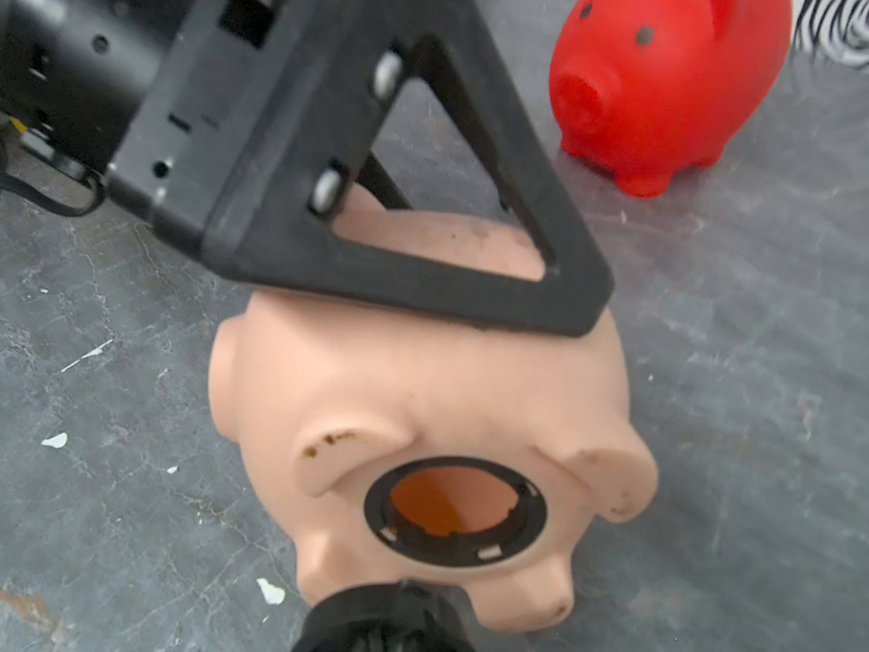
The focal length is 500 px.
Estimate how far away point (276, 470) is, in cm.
11.7
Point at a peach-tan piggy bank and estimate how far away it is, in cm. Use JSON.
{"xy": [442, 446], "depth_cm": 10.5}
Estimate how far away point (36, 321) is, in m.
0.255
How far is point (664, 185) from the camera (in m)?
0.286
